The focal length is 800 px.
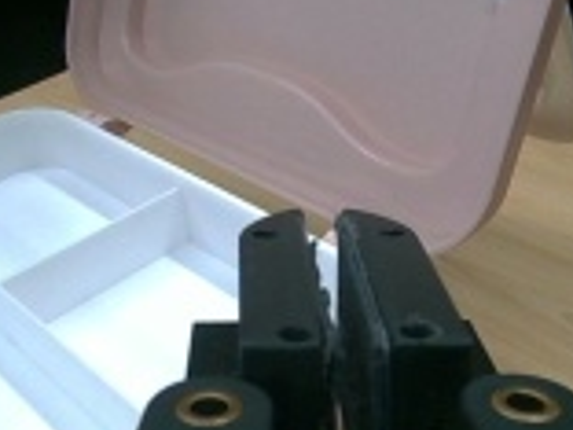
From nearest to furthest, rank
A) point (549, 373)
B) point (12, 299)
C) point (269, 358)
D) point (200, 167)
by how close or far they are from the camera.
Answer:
point (269, 358)
point (12, 299)
point (549, 373)
point (200, 167)

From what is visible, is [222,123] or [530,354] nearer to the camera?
[222,123]

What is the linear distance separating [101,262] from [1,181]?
0.096 m

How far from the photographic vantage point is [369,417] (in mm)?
76

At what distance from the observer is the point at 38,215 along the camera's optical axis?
31.8 centimetres

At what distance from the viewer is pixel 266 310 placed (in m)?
0.080

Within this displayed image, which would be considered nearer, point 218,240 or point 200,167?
point 218,240

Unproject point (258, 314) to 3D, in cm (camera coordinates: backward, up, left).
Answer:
(-7.9, -1.0, 0.3)

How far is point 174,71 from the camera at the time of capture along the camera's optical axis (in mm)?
341

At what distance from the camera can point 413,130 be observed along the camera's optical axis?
0.872ft

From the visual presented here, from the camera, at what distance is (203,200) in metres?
0.281

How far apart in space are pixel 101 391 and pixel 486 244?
0.937 feet

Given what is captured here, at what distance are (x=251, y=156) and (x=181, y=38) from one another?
6.5 centimetres

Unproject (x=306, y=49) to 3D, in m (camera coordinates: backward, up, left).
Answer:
(-0.292, 0.060, -0.007)

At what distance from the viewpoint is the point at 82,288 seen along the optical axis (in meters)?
0.268

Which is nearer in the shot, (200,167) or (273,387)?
(273,387)

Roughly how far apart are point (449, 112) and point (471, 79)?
0.013m

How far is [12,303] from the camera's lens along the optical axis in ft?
0.772

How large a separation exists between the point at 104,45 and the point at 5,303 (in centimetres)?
16.5

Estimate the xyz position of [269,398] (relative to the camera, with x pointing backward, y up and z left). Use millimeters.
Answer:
(-73, -17, 2)

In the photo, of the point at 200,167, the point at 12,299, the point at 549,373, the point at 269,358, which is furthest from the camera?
the point at 200,167

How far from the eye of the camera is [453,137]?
256 mm
